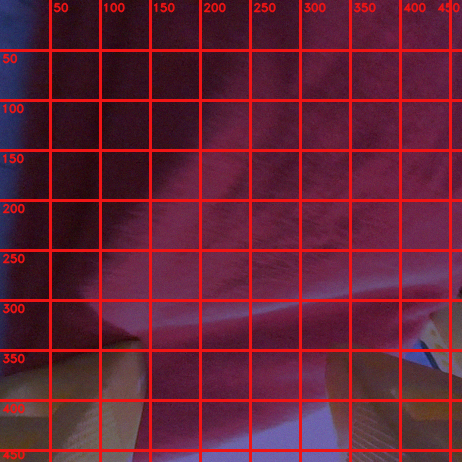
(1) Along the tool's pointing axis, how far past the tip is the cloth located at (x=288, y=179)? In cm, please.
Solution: 1.8 cm.
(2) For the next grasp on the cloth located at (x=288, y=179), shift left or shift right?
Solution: Right.
